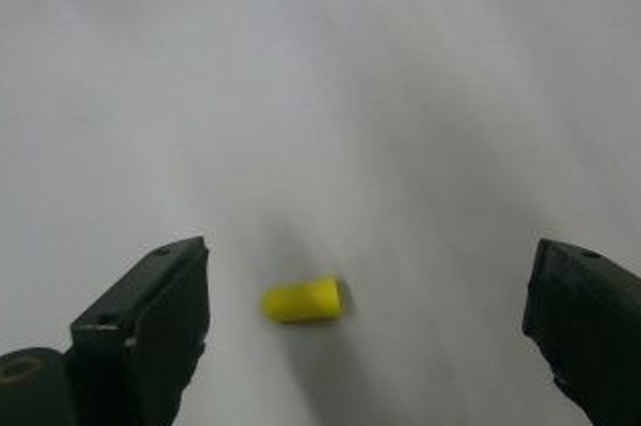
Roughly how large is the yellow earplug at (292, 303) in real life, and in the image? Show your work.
Physical span: about 2.4 cm
Edges: (261, 309), (339, 295)
Apparent span = sqrt((339 - 261)^2 + (309 - 295)^2) = 79 px
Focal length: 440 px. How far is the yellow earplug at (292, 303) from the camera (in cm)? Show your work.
Distance from the camera = focal length * physical span / apparent span = 440 * 2.4 / 79 = 13.4 cm
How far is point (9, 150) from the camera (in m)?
0.151
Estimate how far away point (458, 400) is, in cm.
13.7
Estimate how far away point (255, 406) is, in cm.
13.8
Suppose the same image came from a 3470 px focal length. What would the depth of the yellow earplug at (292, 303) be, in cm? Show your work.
Distance from the camera = focal length * physical span / apparent span = 3470 * 2.4 / 79 = 105.4 cm
